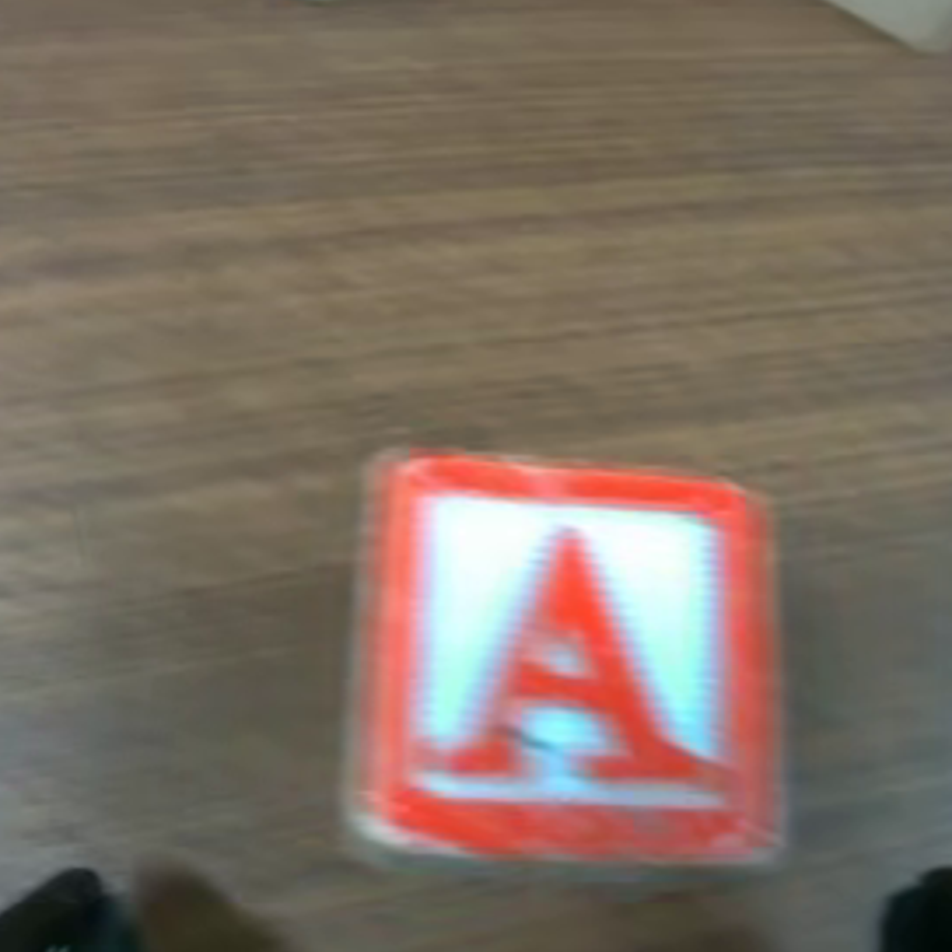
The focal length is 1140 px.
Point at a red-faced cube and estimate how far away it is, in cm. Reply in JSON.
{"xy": [565, 736], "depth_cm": 8.3}
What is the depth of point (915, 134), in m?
0.148
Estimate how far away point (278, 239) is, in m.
0.129
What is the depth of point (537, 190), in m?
0.136
